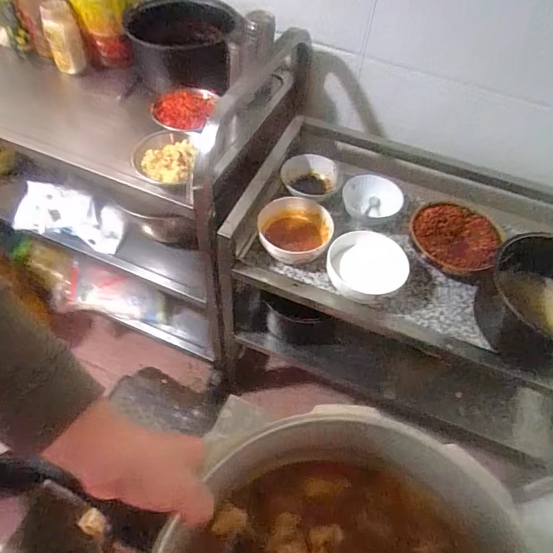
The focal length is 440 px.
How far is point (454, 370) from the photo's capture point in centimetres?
98.8

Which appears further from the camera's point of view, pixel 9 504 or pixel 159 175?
pixel 9 504

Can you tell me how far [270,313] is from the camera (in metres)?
1.011

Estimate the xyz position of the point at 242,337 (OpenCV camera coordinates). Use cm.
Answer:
(-8.5, 15.1, 108.9)

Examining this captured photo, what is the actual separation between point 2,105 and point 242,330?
79.2cm

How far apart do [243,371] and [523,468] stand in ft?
2.518

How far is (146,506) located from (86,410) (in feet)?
0.312

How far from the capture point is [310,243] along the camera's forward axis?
0.851 metres

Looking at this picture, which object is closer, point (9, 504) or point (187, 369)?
point (9, 504)

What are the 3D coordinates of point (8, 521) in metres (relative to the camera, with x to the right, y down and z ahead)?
(-0.698, 0.638, 1.148)

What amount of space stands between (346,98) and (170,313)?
78.1 centimetres

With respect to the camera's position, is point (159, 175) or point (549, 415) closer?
point (159, 175)

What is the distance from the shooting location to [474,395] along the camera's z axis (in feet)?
3.286

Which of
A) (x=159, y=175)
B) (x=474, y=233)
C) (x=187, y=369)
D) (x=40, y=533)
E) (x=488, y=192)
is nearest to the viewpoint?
(x=159, y=175)

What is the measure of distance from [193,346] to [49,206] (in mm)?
538

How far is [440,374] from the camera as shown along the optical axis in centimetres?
100.5

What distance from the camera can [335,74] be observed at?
109.0 centimetres

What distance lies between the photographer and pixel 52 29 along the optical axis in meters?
0.915

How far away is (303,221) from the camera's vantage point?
906 millimetres

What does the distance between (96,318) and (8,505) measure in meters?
0.567

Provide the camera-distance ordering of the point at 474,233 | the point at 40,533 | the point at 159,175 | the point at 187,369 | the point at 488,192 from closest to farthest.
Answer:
the point at 159,175 < the point at 474,233 < the point at 488,192 < the point at 40,533 < the point at 187,369

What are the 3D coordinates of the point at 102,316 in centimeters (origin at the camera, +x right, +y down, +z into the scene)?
(-58.1, 13.5, 146.9)

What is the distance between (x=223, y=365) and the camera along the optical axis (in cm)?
134.5
